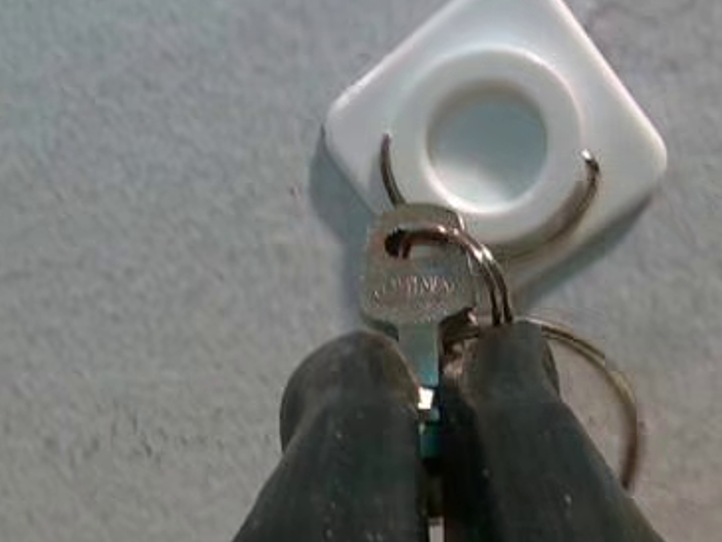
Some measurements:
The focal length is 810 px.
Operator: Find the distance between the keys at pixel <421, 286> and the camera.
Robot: It's 116 millimetres away.
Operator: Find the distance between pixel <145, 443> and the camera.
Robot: It's 153 millimetres away.
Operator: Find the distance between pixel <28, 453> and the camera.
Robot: It's 160 millimetres away.
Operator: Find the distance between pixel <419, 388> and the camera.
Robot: It's 101 millimetres away.
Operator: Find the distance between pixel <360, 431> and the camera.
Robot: It's 74 millimetres away.
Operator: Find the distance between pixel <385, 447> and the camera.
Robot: It's 72 millimetres away.
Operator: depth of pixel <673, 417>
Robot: The camera is 125 millimetres from pixel <673, 417>.
